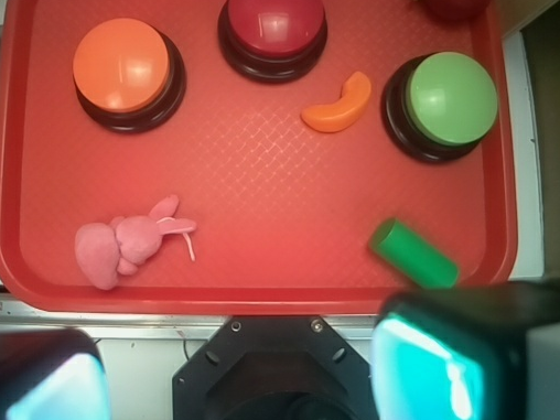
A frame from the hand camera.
the depth at the spot at 295,185 in cm?
Answer: approximately 29.0 cm
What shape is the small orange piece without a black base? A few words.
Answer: A curved crescent
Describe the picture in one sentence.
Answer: A red tray holds several coloured dome buttons, a pink plush rabbit, a green cylinder and a small orange piece, with a robot gripper at the bottom edge.
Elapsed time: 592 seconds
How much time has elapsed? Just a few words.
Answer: 592 seconds
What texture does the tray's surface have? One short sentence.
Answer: It has a fine, raised crisscross texture.
Quick one: depth of the red button at 273,18 in cm?
Answer: approximately 25.9 cm
I need to know which of the spot at 168,84 and the spot at 504,97 is farther from the camera.
Answer: the spot at 504,97
